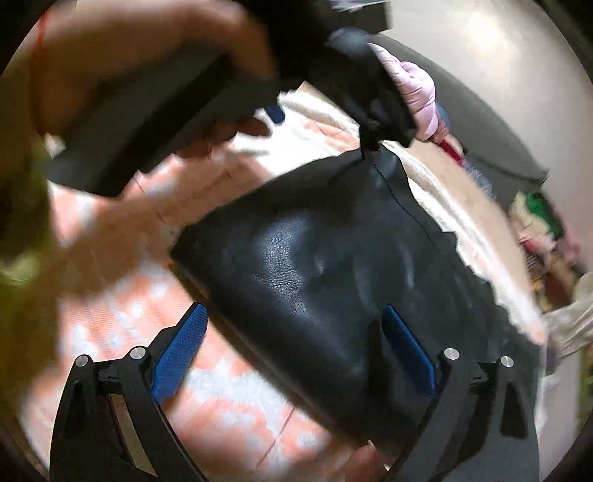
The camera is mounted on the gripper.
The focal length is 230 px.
**How much distance separates the camera from pixel <189, 198>?**
About 16.7 cm

**How much distance separates the camera from pixel <272, 254>?**
About 11.8 cm

**Depth estimate for pixel <283, 282>, please.**
About 11.2 cm

**In terms of distance from the camera, by what margin does pixel <174, 186> exceed pixel <243, 435>?**
About 8.2 cm

**Estimate depth: pixel <375, 211>.**
About 17.8 cm

